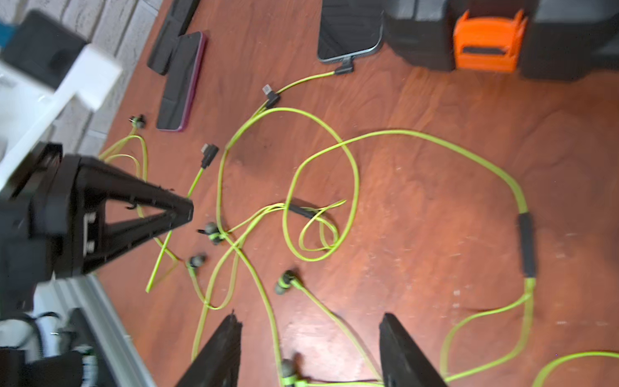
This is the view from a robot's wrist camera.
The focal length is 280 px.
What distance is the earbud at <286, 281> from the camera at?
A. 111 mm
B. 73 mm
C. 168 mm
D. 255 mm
D.
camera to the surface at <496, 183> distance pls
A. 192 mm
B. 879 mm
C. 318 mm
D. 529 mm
A.
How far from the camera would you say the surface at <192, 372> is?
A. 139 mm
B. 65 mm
B.
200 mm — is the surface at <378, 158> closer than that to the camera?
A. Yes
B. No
B.
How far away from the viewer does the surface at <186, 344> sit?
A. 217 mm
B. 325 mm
B.
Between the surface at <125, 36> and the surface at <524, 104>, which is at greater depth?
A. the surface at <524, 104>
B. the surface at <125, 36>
B.
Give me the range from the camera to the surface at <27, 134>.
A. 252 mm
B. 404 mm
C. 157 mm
C.
